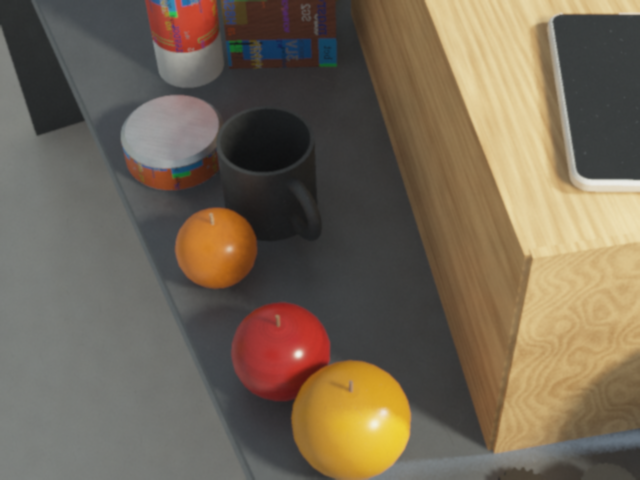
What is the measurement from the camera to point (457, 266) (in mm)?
723

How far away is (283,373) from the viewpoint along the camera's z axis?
0.703m

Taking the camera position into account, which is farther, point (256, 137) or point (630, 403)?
point (256, 137)

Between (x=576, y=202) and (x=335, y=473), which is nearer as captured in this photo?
(x=576, y=202)

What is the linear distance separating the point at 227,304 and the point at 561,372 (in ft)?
0.874

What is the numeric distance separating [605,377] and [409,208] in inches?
9.73

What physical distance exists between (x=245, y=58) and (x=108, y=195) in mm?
967

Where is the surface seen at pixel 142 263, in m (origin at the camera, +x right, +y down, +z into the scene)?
(-0.295, 0.039, 1.774)

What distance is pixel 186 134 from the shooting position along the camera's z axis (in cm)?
86.9

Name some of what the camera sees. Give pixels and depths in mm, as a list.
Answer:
- mug [270,192]: 796 mm

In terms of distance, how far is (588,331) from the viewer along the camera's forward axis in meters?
0.619

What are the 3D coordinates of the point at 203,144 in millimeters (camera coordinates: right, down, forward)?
(-94, -77, 861)

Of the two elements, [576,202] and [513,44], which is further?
[513,44]

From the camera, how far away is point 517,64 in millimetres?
653

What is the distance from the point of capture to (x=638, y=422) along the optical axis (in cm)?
71.7

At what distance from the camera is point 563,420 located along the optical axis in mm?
696

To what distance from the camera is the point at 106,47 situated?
997mm

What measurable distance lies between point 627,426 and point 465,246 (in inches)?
6.64
